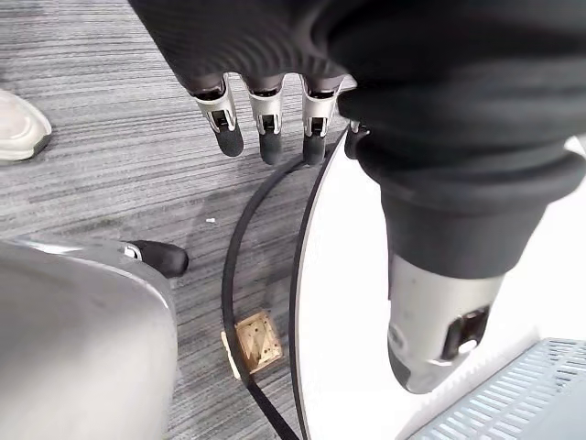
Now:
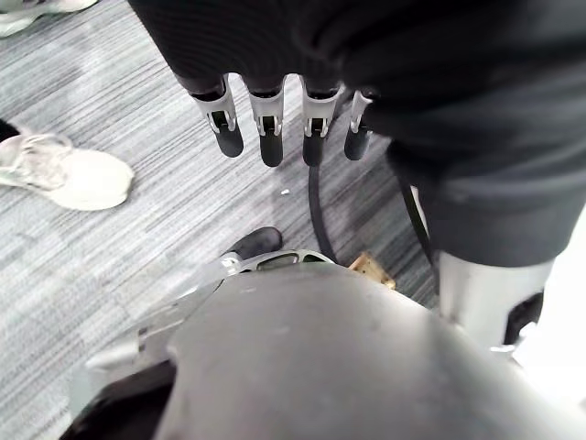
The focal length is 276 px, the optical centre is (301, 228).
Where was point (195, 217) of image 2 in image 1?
[97, 209]
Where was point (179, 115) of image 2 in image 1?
[131, 101]
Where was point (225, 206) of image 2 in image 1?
[138, 210]
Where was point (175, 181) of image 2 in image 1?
[92, 163]
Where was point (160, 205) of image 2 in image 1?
[61, 180]
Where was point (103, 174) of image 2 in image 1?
[12, 124]
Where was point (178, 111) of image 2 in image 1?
[131, 95]
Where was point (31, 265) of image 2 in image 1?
out of view
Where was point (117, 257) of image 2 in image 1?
out of view
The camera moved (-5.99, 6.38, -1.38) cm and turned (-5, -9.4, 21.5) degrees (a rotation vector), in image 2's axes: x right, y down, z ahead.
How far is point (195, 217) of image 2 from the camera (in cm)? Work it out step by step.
In image 1: (97, 209)
Lens distortion: small
Corrected for the turn = (97, 209) rotated by (5, 9.4, -21.5) degrees = (162, 249)
Parallax in x = 162 - 195 = -33 px
Pixels from centre = 162 - 301 = -139 px
Depth = (focal length · move right - pixels from centre · move ahead) / parallax = (276 · (-5.99) - (-139) · (-1.38)) / (-33) = (-1653.24 - 191.82) / (-33) = -1845.06 / (-33) = 55.9 cm
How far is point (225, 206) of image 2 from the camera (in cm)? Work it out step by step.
In image 1: (138, 210)
Lens distortion: small
Corrected for the turn = (138, 210) rotated by (5, 9.4, -21.5) degrees = (193, 237)
Parallax in x = 193 - 225 = -32 px
Pixels from centre = 193 - 301 = -108 px
Depth = (focal length · move right - pixels from centre · move ahead) / parallax = (276 · (-5.99) - (-108) · (-1.38)) / (-32) = (-1653.24 - 149.04) / (-32) = -1802.28 / (-32) = 56.3 cm
